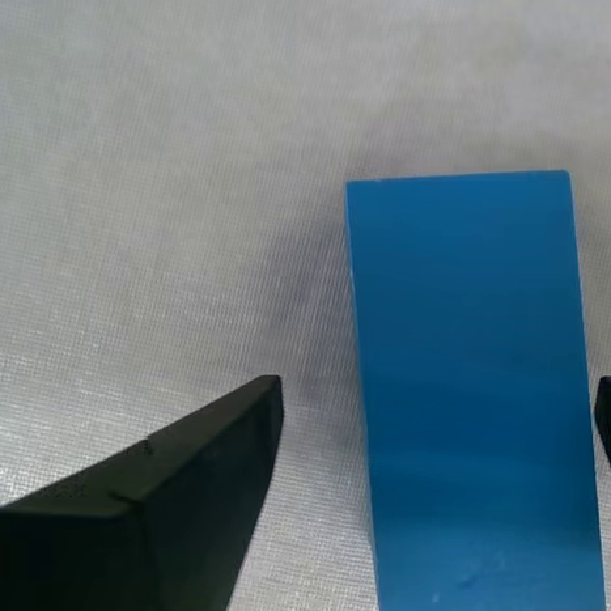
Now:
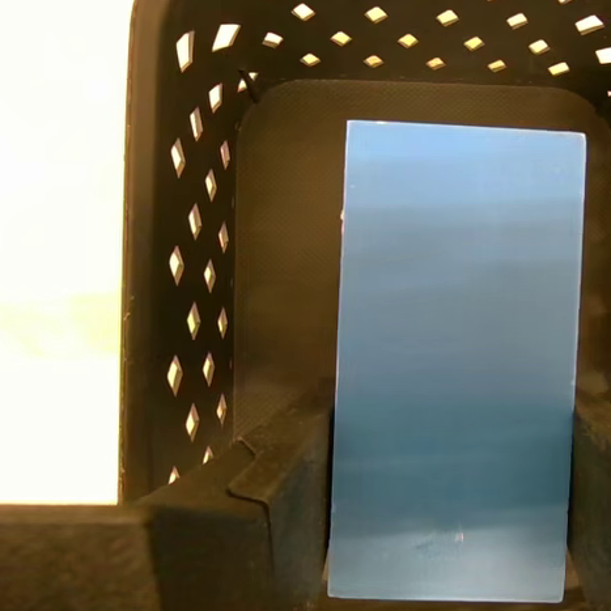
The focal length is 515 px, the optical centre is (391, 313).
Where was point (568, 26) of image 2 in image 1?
out of view
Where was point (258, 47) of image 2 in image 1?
out of view
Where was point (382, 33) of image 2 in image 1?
out of view
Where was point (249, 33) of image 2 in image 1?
out of view
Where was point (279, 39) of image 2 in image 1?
out of view
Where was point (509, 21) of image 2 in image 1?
out of view
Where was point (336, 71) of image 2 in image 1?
out of view
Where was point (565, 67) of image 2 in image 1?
out of view
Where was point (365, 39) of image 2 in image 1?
out of view
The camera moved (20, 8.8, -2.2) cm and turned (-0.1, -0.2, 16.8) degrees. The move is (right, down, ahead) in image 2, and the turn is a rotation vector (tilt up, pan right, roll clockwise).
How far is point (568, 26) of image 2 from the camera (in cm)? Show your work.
Match in image 1: out of view, so can't triangulate
Depth ≈ 13.6 cm
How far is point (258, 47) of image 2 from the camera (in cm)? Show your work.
Match in image 1: out of view, so can't triangulate
Depth ≈ 13.9 cm
